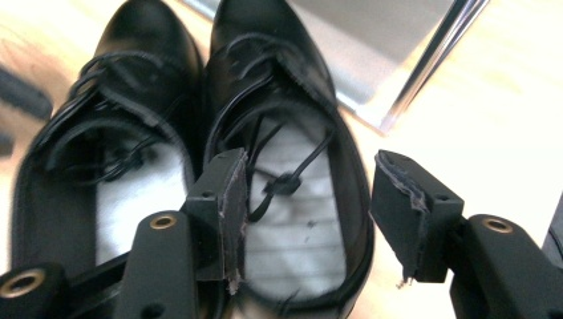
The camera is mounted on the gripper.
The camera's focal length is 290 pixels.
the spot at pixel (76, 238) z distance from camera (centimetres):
18
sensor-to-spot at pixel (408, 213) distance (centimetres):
8
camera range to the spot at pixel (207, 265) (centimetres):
8
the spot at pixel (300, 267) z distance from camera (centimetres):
17
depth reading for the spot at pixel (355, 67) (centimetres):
28
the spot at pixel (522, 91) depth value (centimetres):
28
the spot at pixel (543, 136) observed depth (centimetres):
26
